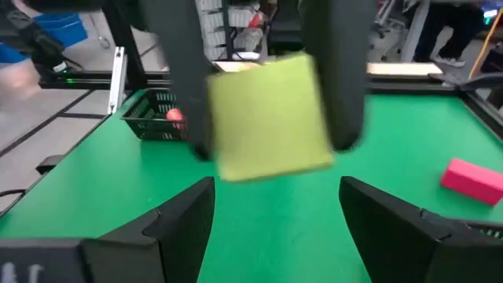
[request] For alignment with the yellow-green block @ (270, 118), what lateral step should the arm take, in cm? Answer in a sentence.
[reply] For the fingers to line up with the yellow-green block @ (270, 118), the hand should shift 0.6 cm left.
